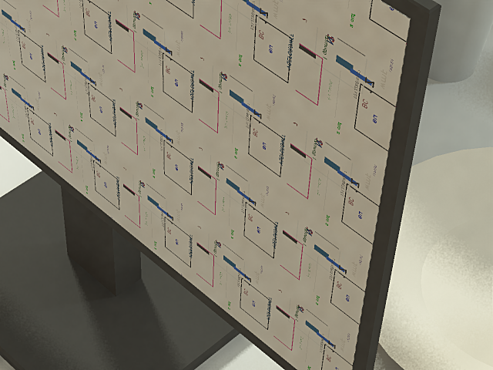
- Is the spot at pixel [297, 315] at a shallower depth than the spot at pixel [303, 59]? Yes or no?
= No.
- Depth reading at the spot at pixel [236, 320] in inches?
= 32.2
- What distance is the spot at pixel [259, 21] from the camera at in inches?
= 25.0
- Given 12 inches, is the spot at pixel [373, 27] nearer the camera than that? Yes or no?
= No.
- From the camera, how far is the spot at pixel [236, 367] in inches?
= 36.7
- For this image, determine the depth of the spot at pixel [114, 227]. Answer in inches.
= 34.5
